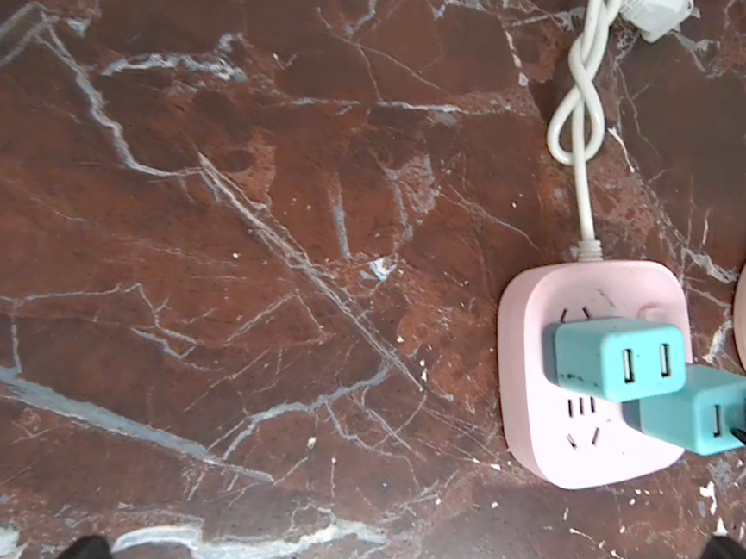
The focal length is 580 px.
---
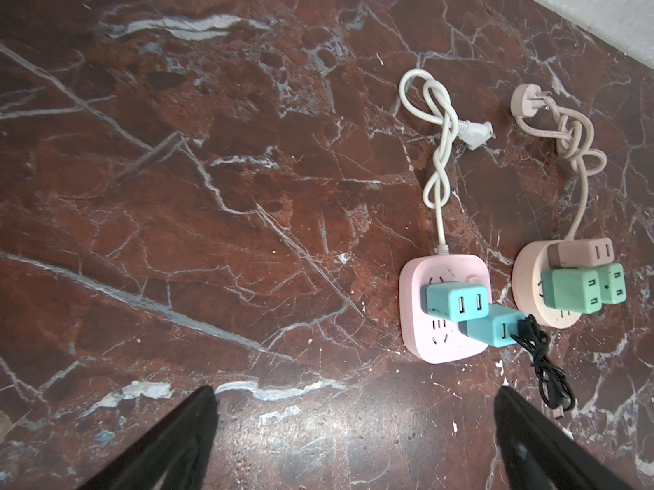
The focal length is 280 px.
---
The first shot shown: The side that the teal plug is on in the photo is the right.
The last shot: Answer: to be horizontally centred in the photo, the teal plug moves left.
